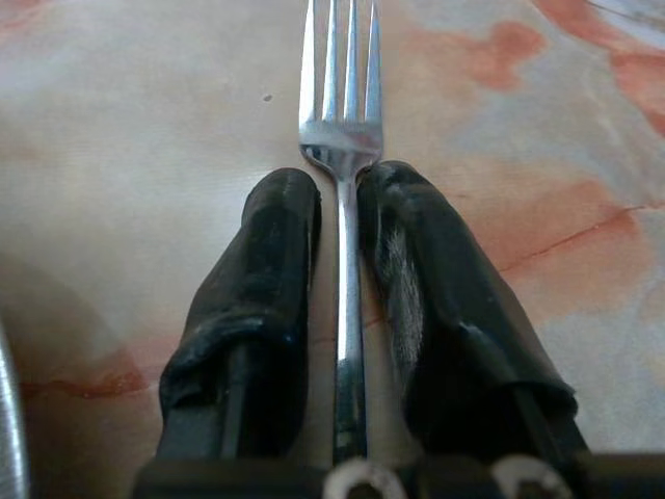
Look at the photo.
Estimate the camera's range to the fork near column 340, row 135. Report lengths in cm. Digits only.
12.2

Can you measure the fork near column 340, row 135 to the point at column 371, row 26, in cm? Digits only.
4.6

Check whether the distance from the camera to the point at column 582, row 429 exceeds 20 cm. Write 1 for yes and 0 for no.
0

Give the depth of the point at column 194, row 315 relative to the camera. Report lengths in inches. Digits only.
2.7

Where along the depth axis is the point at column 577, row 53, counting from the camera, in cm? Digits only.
14.4

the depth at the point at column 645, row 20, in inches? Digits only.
6.3

